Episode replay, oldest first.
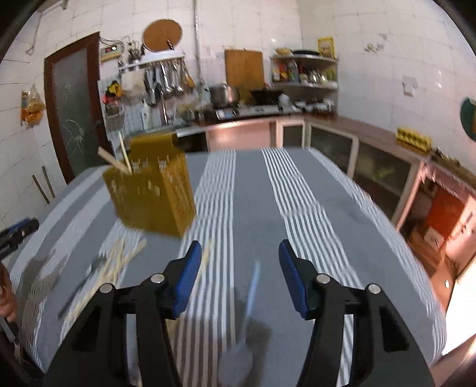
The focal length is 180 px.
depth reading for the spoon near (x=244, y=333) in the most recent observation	16.2 cm
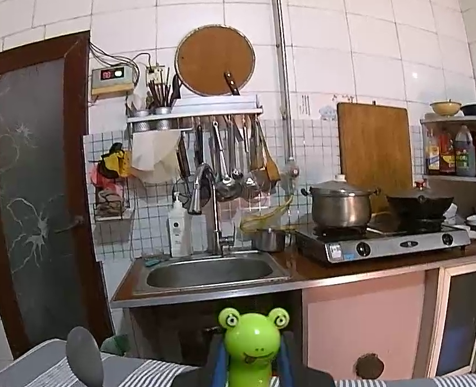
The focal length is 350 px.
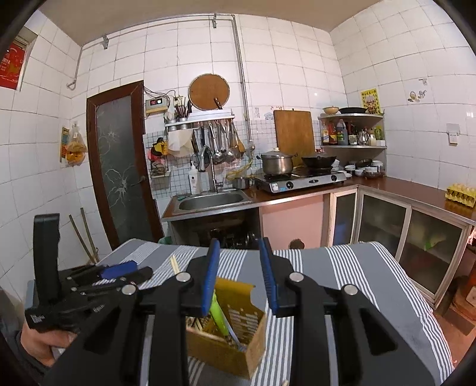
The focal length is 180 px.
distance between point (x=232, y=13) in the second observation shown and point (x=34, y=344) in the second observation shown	199.9 cm
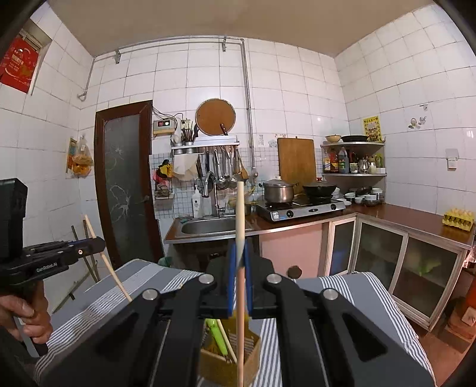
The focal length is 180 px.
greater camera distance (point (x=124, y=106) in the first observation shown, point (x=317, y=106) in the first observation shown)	point (x=317, y=106) in the first observation shown
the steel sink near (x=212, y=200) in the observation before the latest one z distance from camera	132.1 cm
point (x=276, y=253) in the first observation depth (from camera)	26.1 cm
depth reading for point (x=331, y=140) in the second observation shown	166.7 cm
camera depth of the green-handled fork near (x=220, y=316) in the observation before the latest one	22.5 cm
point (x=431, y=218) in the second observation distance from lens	133.2 cm
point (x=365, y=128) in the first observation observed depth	115.7 cm
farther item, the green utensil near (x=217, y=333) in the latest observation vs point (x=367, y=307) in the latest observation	point (x=367, y=307) in the latest observation
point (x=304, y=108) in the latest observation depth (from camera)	175.4 cm
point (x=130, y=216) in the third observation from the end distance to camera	152.8 cm
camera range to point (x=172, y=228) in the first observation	29.2 cm
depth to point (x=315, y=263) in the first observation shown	23.5 cm
